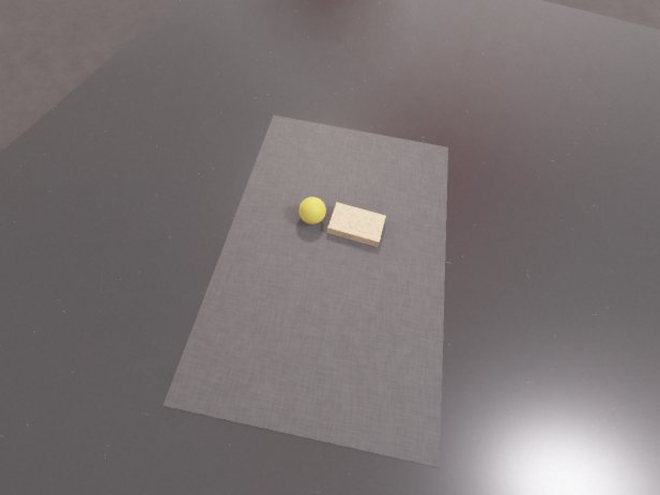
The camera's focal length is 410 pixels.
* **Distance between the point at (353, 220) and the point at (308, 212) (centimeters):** 7
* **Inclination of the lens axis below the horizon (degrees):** 58
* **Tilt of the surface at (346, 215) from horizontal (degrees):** 0
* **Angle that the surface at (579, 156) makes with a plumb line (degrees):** 90
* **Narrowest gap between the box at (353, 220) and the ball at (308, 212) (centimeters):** 1
